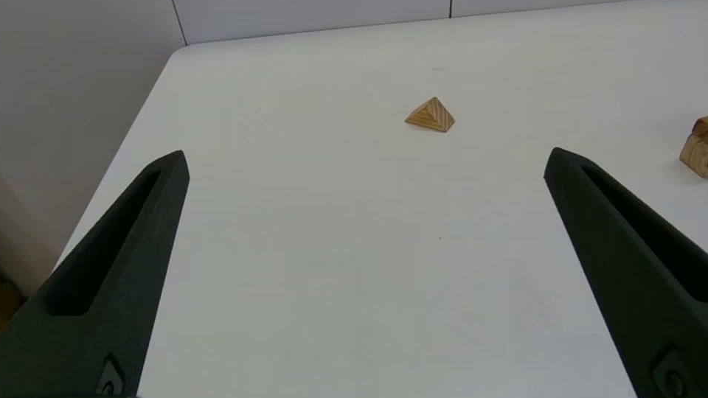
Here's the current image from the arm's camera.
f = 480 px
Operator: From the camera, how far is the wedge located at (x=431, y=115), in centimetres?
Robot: 49.4
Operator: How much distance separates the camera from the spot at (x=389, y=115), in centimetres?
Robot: 52.3
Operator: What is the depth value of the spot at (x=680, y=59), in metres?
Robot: 0.569
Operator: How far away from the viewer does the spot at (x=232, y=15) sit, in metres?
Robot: 0.682
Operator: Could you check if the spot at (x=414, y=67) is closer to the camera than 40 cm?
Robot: no
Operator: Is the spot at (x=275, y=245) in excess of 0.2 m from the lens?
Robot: yes
